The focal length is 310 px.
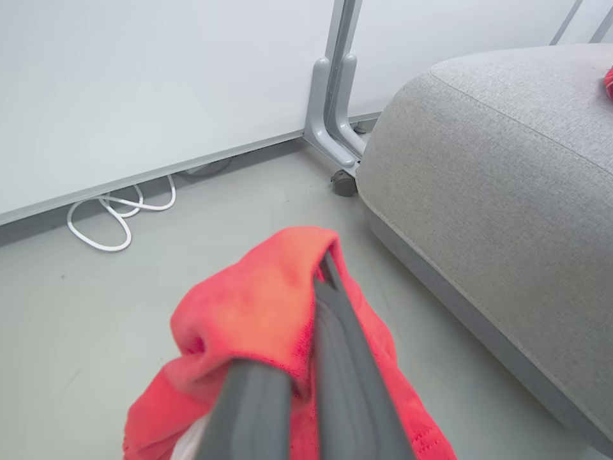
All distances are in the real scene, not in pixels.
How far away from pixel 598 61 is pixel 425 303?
0.464 m

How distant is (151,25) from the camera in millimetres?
418

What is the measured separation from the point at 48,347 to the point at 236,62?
20.57 inches

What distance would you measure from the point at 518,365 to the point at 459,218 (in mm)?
214

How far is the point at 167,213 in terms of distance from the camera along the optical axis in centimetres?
61.5

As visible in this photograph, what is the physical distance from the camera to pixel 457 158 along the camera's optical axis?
37.1 cm

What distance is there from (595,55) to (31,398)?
0.959m

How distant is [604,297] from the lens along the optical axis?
0.288 meters

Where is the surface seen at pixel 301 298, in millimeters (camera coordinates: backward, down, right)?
(-79, 17, -1)

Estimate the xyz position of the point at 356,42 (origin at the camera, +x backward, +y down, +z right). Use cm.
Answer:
(-65.0, -40.3, 10.9)

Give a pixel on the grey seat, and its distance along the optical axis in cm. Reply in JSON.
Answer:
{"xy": [539, 211], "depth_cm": 31.5}

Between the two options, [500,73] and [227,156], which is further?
[227,156]

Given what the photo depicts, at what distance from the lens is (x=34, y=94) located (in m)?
0.392

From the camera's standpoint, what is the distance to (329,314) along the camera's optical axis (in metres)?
0.075

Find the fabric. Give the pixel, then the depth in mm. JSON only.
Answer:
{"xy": [246, 313], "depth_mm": 76}

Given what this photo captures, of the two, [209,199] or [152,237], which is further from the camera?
[209,199]

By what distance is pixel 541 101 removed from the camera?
1.094 ft

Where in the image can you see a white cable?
(112, 218)

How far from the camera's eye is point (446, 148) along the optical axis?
38.0cm

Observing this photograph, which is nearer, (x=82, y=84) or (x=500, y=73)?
(x=500, y=73)
